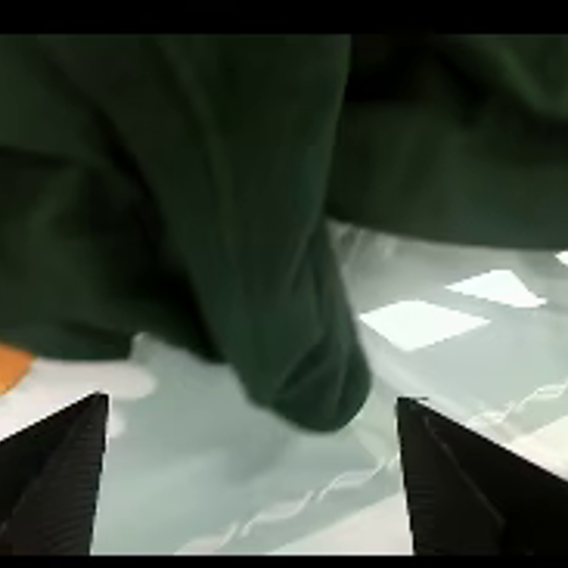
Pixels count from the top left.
Measured from the camera, the surface at <32, 265> is 222 mm away.
Seen from the camera, the surface at <193, 504> lies at a depth of 288 mm.
The segment joining the surface at <352, 479> and the surface at <470, 85> has a length of 167 mm.
The surface at <342, 398> lies at roughly 286 mm from the camera.
